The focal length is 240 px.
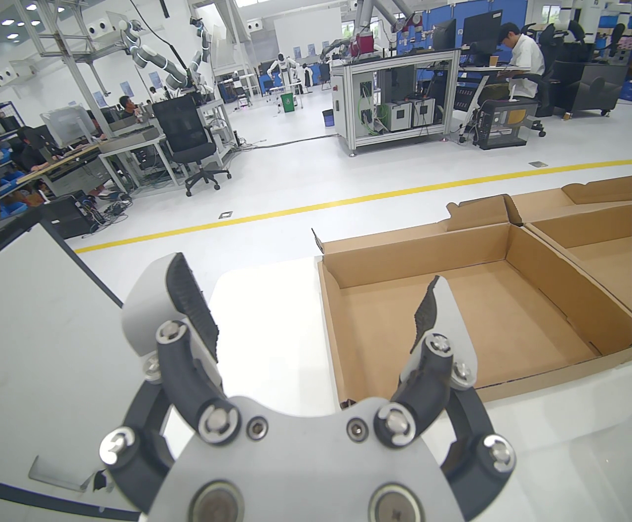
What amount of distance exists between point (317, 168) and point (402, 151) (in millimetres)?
1037

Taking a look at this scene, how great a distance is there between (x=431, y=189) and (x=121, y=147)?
379.3 cm

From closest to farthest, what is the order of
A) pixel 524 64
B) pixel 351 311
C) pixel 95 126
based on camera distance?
pixel 351 311 → pixel 524 64 → pixel 95 126

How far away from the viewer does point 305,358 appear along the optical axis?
1.082 ft

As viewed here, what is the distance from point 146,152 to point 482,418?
181.76 inches

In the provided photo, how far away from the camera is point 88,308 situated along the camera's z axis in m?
0.464

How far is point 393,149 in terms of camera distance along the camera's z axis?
284.9 centimetres

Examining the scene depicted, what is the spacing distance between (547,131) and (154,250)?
465.1 cm

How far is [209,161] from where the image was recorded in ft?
10.766

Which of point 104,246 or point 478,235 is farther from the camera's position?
point 104,246

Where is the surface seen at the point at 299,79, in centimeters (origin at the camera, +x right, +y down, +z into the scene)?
(-20.9, -462.3, 574.6)

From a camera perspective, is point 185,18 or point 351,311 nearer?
point 351,311

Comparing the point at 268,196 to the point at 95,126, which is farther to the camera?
the point at 95,126

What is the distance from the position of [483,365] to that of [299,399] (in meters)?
0.223

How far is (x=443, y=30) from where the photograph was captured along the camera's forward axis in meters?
2.511

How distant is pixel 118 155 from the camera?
3196mm

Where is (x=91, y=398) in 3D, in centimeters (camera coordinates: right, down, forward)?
(-43.6, 26.8, 44.0)

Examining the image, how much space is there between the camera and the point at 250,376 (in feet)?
1.057

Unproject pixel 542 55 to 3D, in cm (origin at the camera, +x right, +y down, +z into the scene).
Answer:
(273.4, -244.3, 236.0)

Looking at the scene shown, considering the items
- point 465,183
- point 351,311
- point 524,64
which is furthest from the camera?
point 524,64

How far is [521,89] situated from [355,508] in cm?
394.6

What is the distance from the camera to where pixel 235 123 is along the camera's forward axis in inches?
209.19

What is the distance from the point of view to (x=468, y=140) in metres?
2.778
